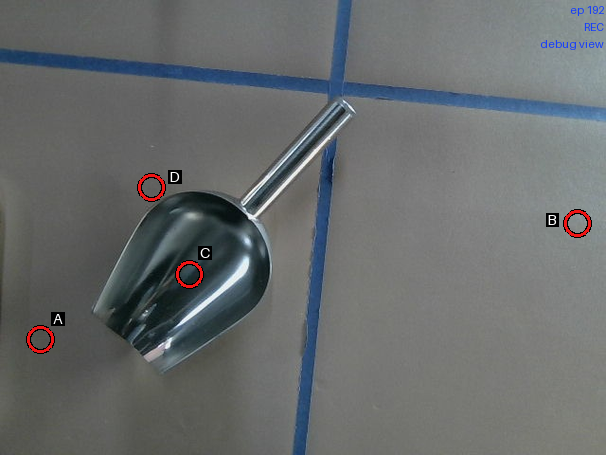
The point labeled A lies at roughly 0.342 m from the camera.
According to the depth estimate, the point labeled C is 0.307 m from the camera.
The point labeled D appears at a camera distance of 0.333 m.
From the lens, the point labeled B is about 0.339 m away.
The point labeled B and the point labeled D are 0.329 m apart.
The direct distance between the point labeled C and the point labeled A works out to 0.142 m.
